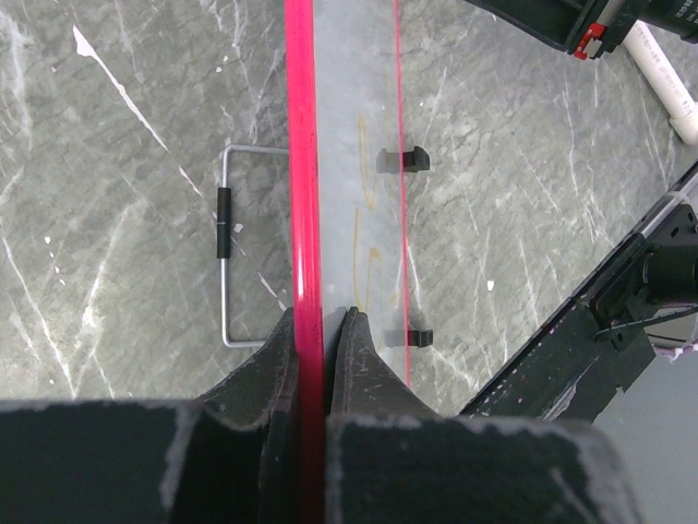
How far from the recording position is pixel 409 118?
0.423 m

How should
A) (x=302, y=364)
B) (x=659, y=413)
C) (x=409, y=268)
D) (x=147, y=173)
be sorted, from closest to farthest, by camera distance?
(x=302, y=364), (x=147, y=173), (x=409, y=268), (x=659, y=413)

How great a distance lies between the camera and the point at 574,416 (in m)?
0.487

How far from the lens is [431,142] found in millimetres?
432

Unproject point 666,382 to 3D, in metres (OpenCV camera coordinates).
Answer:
(0.376, 0.143, 0.551)

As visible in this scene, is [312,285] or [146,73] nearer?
[312,285]

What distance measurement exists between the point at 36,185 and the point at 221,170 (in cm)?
12.3

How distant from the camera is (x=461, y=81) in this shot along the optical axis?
17.60 inches

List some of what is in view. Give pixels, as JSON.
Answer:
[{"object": "wire stand", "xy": [224, 224]}]

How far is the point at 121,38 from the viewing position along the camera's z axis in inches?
13.11

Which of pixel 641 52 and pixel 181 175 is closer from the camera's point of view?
pixel 181 175

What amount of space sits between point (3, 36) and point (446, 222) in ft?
1.181

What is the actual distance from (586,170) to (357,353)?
491 mm

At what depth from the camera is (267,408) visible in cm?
7.5

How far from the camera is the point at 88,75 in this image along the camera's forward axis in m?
0.324

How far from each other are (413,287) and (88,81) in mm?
297

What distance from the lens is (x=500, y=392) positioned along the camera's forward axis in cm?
45.5

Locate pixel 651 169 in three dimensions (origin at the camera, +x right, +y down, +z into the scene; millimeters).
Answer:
(356, -108, 550)
